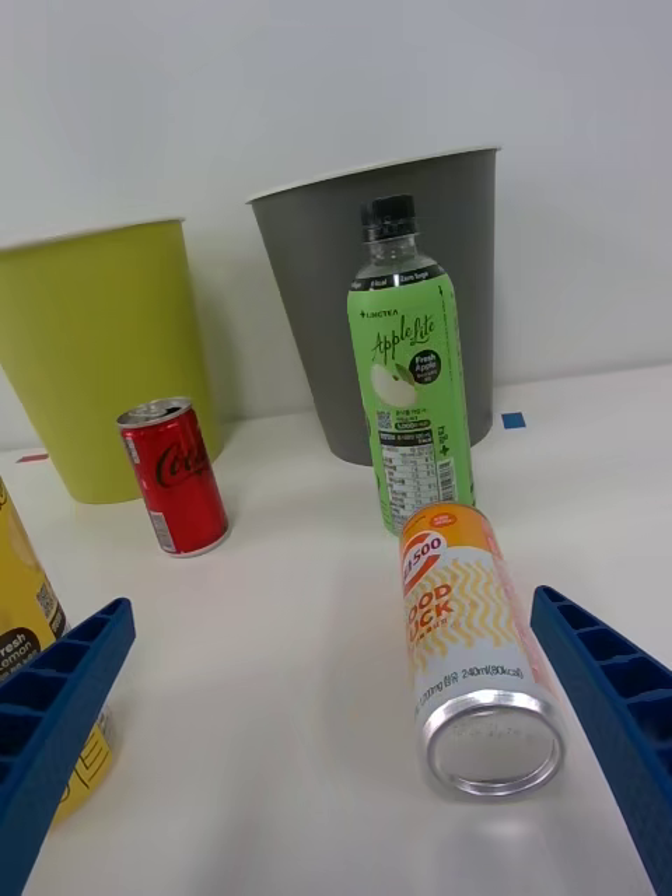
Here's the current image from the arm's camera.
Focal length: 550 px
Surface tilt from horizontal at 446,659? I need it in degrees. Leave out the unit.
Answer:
25
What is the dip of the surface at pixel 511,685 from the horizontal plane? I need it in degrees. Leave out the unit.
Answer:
20
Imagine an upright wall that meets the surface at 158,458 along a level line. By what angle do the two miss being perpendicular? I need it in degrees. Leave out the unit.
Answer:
89
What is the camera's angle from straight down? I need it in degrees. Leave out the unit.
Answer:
67
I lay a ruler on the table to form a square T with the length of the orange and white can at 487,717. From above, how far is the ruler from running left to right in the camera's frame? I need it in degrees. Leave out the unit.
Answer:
7
